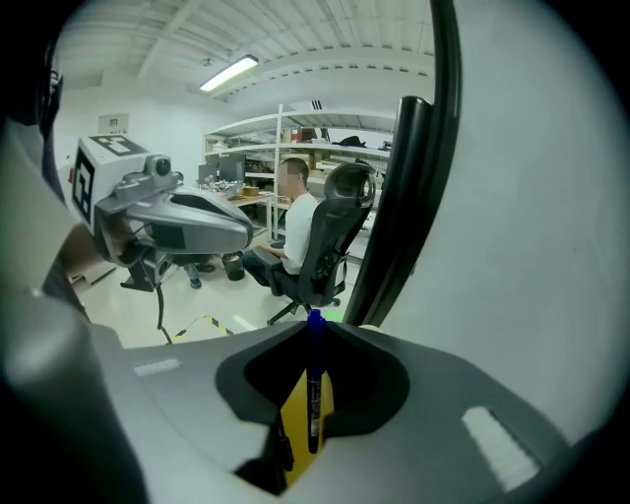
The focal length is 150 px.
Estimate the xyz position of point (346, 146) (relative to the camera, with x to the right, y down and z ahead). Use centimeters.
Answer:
(30.4, -110.0, 138.2)

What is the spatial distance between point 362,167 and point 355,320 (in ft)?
2.071

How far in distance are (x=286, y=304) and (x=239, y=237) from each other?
4.407ft

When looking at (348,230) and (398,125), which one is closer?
(398,125)

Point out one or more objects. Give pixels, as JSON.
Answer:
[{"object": "blue marker", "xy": [313, 379]}]

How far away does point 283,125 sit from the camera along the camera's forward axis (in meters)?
1.769

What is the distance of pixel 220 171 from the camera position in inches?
69.54

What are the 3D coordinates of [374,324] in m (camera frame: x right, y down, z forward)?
(0.050, 0.067, 0.121)

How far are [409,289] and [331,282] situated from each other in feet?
2.473

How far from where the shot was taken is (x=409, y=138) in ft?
0.248

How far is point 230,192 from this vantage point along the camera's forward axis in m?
1.418

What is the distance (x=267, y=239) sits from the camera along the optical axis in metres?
2.206

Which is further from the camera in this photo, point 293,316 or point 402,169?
point 293,316

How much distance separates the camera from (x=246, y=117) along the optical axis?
2427 mm

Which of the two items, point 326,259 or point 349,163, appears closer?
point 349,163

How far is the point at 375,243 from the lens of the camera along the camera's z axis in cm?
10.9

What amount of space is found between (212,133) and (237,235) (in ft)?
11.117

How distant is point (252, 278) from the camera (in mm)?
1547
